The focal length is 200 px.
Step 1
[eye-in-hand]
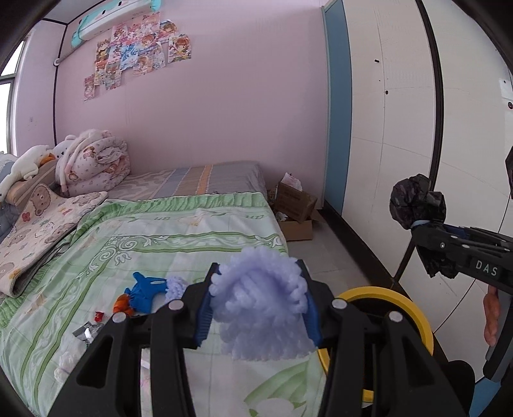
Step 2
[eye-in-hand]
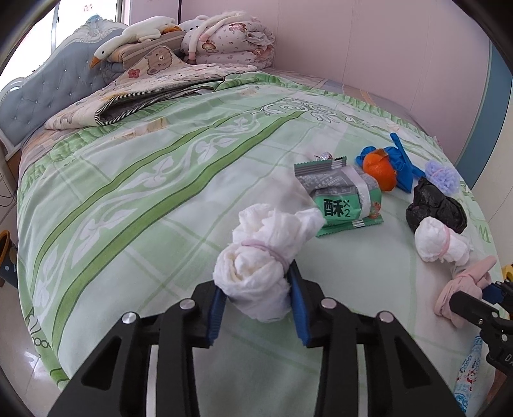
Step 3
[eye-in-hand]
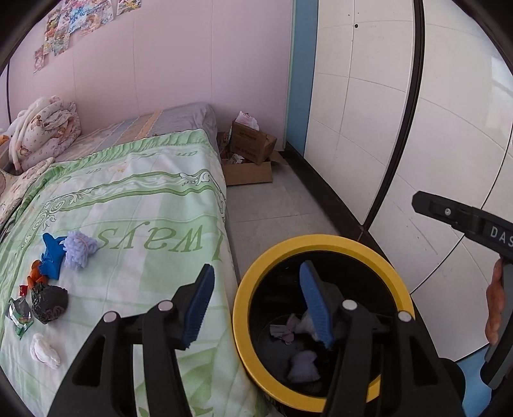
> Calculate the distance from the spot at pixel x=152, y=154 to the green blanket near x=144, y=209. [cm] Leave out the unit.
29
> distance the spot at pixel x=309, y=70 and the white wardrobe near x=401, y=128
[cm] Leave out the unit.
81
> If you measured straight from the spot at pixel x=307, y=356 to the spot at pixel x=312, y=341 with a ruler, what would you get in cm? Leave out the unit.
5
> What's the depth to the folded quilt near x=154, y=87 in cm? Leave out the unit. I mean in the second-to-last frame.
41
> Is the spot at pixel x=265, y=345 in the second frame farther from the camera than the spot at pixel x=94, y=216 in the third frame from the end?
no
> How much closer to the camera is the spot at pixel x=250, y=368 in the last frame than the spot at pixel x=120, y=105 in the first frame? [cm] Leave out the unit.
110
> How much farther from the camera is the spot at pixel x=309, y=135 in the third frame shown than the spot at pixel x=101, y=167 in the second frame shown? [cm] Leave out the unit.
102
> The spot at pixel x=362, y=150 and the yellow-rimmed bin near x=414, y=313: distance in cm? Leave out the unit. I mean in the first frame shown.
106
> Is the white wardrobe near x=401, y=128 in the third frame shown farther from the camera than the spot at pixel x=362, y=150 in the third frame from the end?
no
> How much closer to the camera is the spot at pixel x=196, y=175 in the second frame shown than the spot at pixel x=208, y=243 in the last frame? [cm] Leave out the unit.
10
